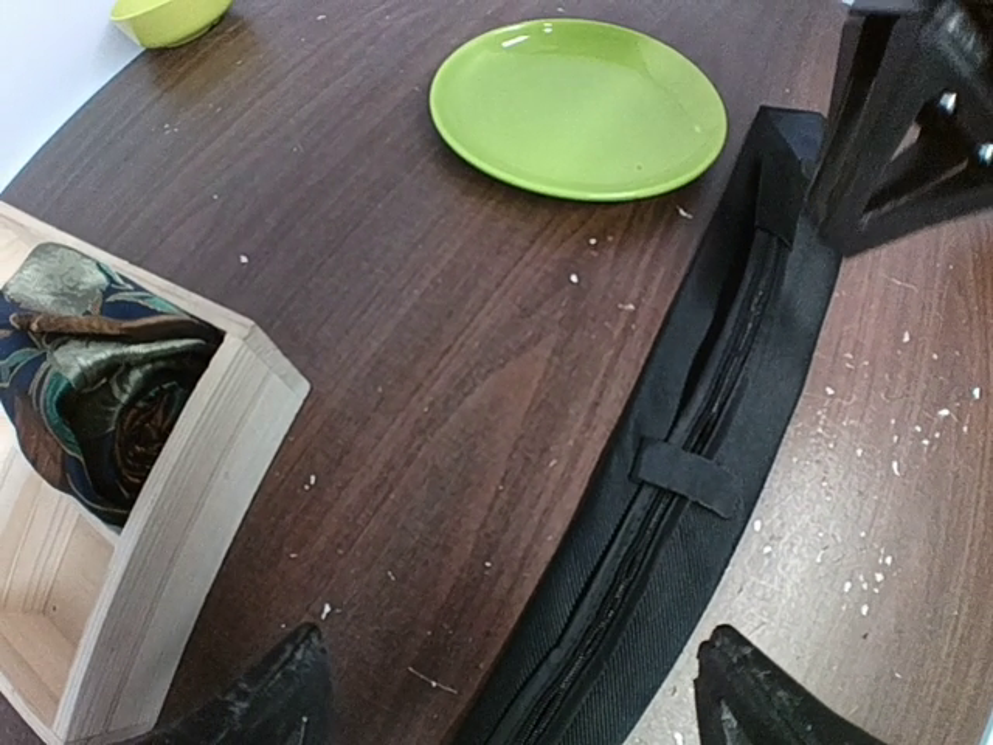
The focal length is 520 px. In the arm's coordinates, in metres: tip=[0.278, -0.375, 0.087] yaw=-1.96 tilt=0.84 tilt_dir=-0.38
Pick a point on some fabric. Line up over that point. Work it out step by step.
Fabric: pixel (104, 360)
Going straight down, the gripper lands at: (516, 636)
Offset right in the picture ≈ -0.111 m
Offset up in the picture ≈ 0.062 m
Picture right, in the arm's axes = (cos(yaw), sin(yaw)) = (cos(-1.96), sin(-1.96)) = (-0.379, -0.925)
Picture up, in the arm's axes = (-sin(yaw), cos(yaw)) = (0.925, -0.379)
Move = offset right · picture right + offset up · picture up = -0.111 · (-0.379, -0.925) + 0.062 · (0.925, -0.379) = (0.099, 0.079) m
Goal = tip + move = (0.278, -0.375) + (0.099, 0.079) = (0.377, -0.296) m
Length of the move = √(0.099² + 0.079²) = 0.127 m
Lined up before the move (within 0.02 m)? 0.127 ≥ 0.02, so no
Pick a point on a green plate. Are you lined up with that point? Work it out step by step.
Green plate: pixel (567, 107)
Going straight down, the gripper lands at: (516, 636)
Offset right in the picture ≈ 0.025 m
Offset up in the picture ≈ 0.246 m
Picture right, in the arm's axes = (cos(yaw), sin(yaw)) = (cos(-1.96), sin(-1.96)) = (-0.379, -0.925)
Picture up, in the arm's axes = (-sin(yaw), cos(yaw)) = (0.925, -0.379)
Move = offset right · picture right + offset up · picture up = 0.025 · (-0.379, -0.925) + 0.246 · (0.925, -0.379) = (0.218, -0.116) m
Goal = tip + move = (0.278, -0.375) + (0.218, -0.116) = (0.496, -0.491) m
Length of the move = √(0.218² + (-0.116)²) = 0.247 m
Lined up (within 0.02 m)? 0.247 ≥ 0.02, so no
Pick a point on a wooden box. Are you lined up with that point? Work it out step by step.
Wooden box: pixel (101, 604)
Going straight down, the gripper lands at: (516, 636)
Offset right in the picture ≈ -0.122 m
Offset up in the picture ≈ -0.003 m
Picture right, in the arm's axes = (cos(yaw), sin(yaw)) = (cos(-1.96), sin(-1.96)) = (-0.379, -0.925)
Picture up, in the arm's axes = (-sin(yaw), cos(yaw)) = (0.925, -0.379)
Move = offset right · picture right + offset up · picture up = -0.122 · (-0.379, -0.925) + (-0.003) · (0.925, -0.379) = (0.043, 0.114) m
Goal = tip + move = (0.278, -0.375) + (0.043, 0.114) = (0.321, -0.261) m
Length of the move = √(0.043² + 0.114²) = 0.122 m
Lined up (within 0.02 m)? 0.122 ≥ 0.02, so no
